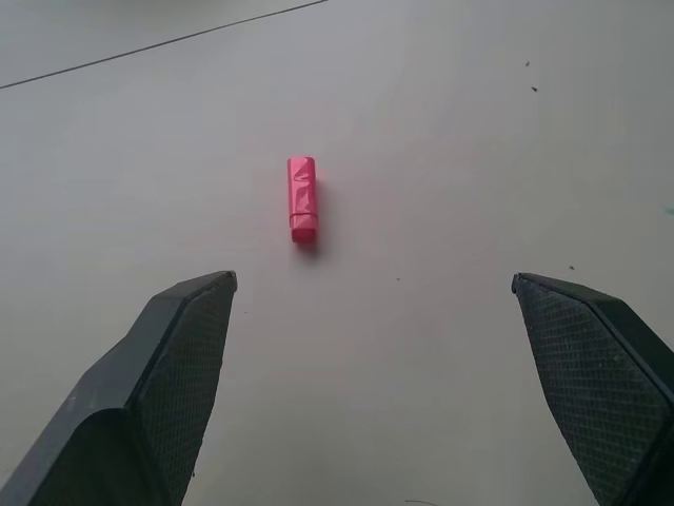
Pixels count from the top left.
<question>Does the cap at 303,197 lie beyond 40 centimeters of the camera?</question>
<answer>No</answer>
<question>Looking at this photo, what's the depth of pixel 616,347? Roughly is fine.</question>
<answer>7 centimeters</answer>
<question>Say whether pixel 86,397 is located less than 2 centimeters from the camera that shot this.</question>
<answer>No</answer>
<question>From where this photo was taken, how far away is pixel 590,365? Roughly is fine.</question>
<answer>7 centimeters</answer>
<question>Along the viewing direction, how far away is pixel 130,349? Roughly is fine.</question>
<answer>6 centimeters</answer>
